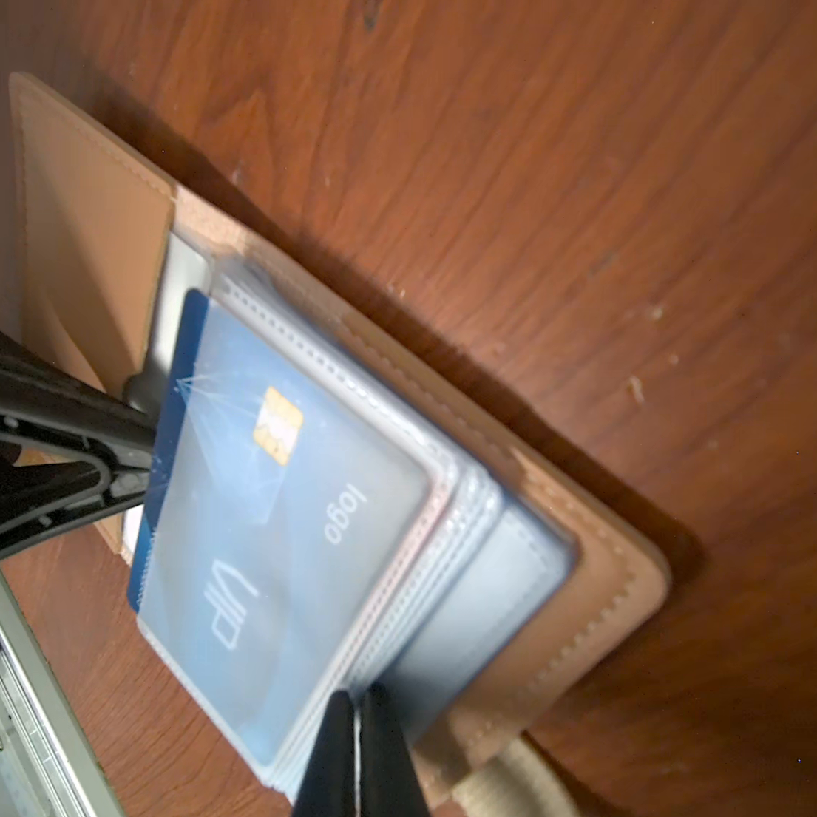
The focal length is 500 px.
Prompt: the 3d offset from hand to the tan leatherette card holder at (x=79, y=164) in hand frame
Answer in a sentence.
Response: Move the gripper 6.2 centimeters to the left, 8.7 centimeters up and 6.6 centimeters forward.

Prompt: Operator question: is the blue VIP card at (x=286, y=497) on the right of the gripper?
Response: No.

Prompt: need the TCP aimed at the blue VIP card at (x=286, y=497), camera frame up or down? Answer in a sentence.
Response: Move the hand up.

Prompt: What's the along-axis gap between the gripper tips and the blue VIP card at (x=286, y=497)? Tell me briefly.
Response: Estimated 1.5 centimeters.

